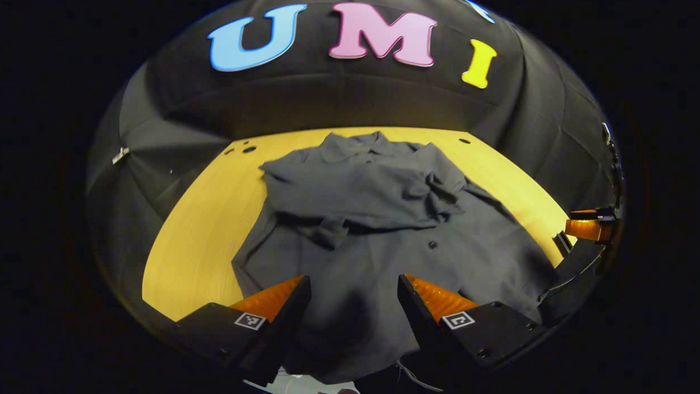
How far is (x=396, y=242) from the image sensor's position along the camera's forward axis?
246 millimetres

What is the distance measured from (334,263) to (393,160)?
12.72 inches

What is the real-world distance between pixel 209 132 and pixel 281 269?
0.730 m

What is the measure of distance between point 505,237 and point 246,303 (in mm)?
379

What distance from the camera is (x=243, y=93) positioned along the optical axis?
0.448 meters

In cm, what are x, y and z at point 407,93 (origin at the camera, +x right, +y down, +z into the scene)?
(20.9, -43.6, 54.2)

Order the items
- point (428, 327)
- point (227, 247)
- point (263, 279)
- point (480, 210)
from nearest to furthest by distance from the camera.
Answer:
point (428, 327), point (263, 279), point (227, 247), point (480, 210)

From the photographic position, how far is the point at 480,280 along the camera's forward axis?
0.588 ft

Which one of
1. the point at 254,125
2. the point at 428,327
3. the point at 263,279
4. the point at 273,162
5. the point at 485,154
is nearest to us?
the point at 428,327

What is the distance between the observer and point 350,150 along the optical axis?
496mm

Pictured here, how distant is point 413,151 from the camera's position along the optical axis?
488 mm

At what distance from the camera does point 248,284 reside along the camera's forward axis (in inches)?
7.57

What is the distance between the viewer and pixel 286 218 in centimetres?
28.9

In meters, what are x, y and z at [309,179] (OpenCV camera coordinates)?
(-0.070, -0.034, 0.300)

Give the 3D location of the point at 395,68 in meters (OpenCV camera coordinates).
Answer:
(0.151, -0.495, 0.450)

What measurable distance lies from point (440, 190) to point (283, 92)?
589 millimetres

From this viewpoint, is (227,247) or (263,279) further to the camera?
(227,247)

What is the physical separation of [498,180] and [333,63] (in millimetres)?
643

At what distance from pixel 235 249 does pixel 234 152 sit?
48.9cm

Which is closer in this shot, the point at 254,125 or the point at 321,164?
the point at 321,164

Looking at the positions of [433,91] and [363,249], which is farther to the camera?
[433,91]

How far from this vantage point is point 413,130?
0.656 metres

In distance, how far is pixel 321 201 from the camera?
252mm
